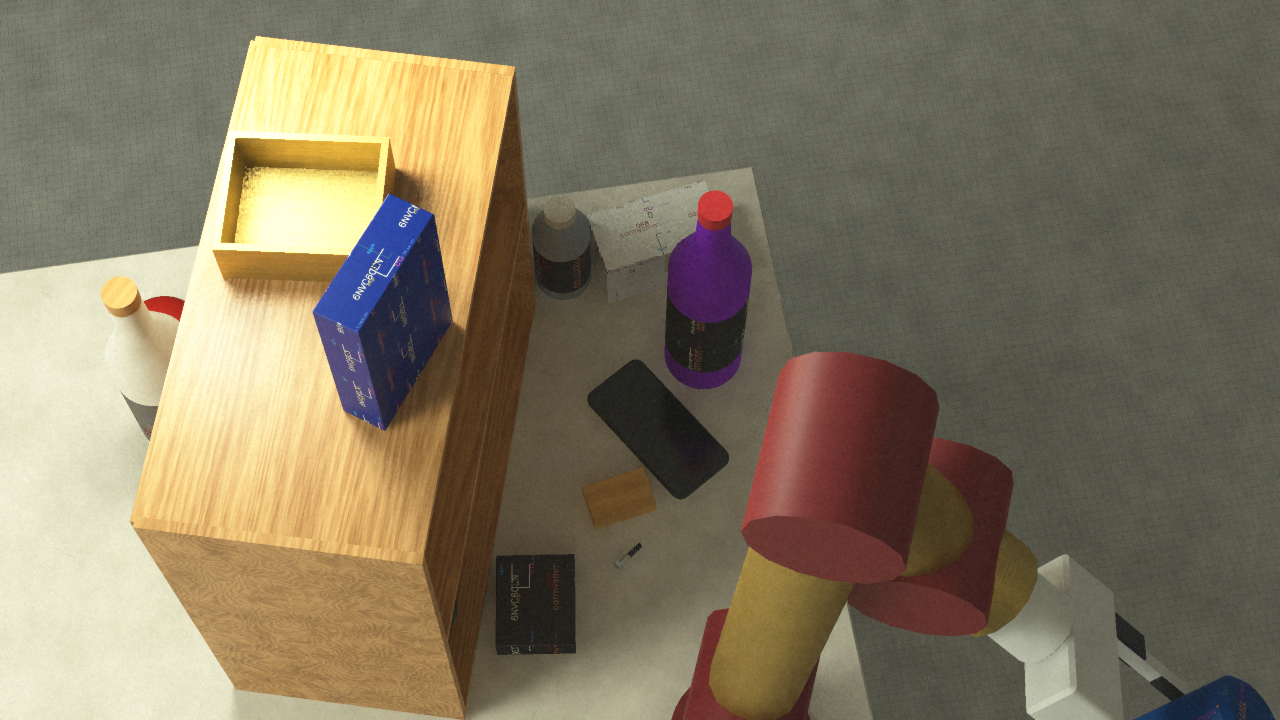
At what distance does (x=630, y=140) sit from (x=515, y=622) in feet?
4.370

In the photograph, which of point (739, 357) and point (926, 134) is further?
point (926, 134)

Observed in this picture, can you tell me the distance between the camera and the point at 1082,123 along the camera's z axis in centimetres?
308.6

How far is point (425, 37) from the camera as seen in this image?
3.141m

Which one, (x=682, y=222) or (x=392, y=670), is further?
(x=682, y=222)

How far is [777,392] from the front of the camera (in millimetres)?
1227

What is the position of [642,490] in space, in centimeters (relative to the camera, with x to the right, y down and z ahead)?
(0.2, 12.3, 193.0)

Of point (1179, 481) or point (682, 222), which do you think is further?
point (1179, 481)

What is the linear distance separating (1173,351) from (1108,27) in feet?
1.817

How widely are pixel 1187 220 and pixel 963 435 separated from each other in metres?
0.494

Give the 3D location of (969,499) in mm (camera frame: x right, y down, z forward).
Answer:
(221, 94, 1370)

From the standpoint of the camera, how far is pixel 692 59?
123.15 inches

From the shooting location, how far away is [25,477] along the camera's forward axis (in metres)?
1.953

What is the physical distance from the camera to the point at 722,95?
3102 millimetres

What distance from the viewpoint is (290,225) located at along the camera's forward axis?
1.575 metres

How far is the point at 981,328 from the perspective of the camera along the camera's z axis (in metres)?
2.941

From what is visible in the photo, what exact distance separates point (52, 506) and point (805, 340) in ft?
4.203
